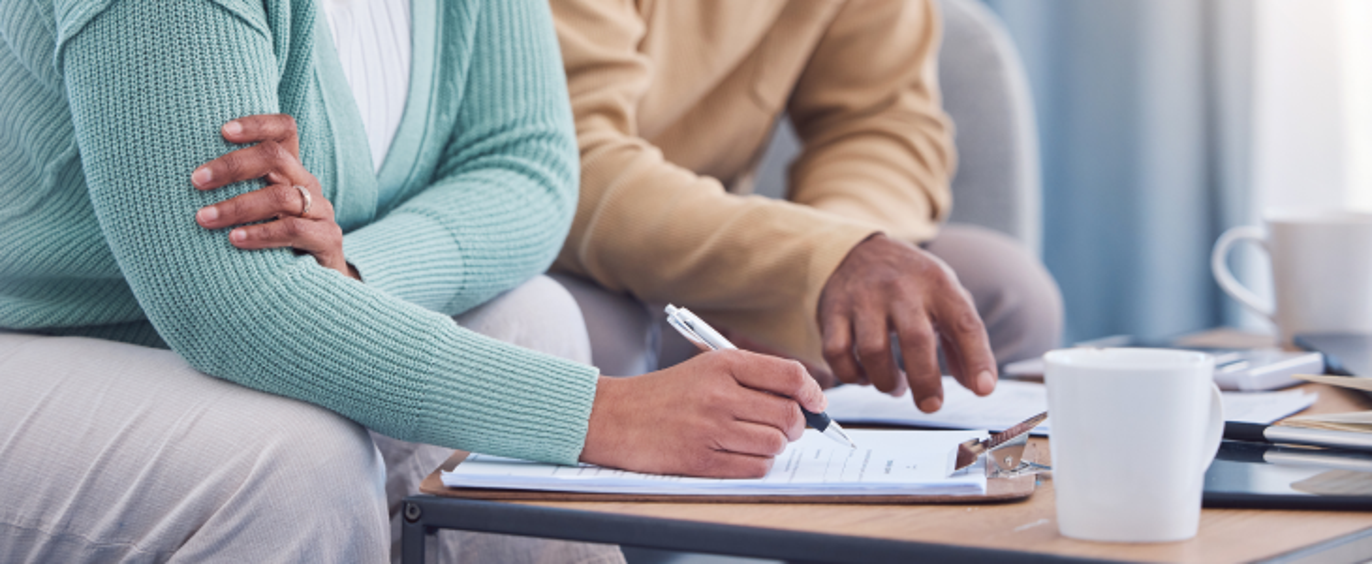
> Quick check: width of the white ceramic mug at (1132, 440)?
78 millimetres.
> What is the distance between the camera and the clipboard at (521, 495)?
855 millimetres.
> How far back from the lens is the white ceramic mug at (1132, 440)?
741 millimetres.
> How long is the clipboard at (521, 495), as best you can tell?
314 millimetres.
